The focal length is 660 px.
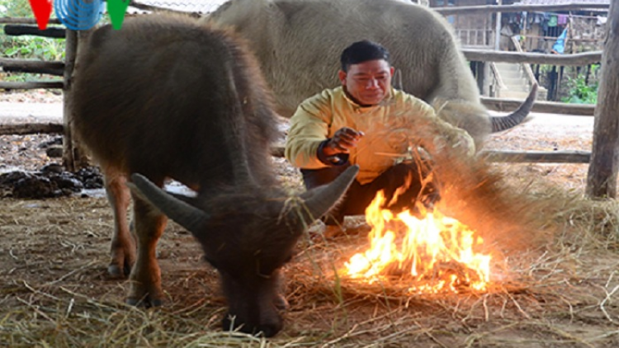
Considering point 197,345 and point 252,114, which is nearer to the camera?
point 197,345

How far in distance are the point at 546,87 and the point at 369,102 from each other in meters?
18.8

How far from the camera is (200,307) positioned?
3.75 metres

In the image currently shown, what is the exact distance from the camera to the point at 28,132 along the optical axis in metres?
8.62

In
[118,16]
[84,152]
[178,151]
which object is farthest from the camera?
[84,152]

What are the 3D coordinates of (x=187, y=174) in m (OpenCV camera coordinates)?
(-0.67, 0.00, 3.63)

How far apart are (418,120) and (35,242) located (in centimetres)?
333

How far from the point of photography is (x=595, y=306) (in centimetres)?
380

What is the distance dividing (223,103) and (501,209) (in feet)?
5.97

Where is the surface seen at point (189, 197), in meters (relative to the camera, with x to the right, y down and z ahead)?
(-0.59, 0.12, 3.26)

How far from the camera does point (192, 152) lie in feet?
11.8

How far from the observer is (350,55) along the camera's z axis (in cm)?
438

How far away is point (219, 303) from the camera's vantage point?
3.85m

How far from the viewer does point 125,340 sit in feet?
10.6

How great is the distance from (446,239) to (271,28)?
4.66m

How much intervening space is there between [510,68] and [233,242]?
21.2 metres

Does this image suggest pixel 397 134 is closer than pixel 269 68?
Yes

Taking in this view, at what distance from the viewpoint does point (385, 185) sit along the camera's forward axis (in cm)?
500

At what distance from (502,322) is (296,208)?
1.35m

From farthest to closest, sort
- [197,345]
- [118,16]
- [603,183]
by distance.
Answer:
[603,183]
[118,16]
[197,345]

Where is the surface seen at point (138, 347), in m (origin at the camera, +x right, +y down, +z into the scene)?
(-0.79, 0.80, 3.07)

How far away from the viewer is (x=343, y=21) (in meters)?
7.90
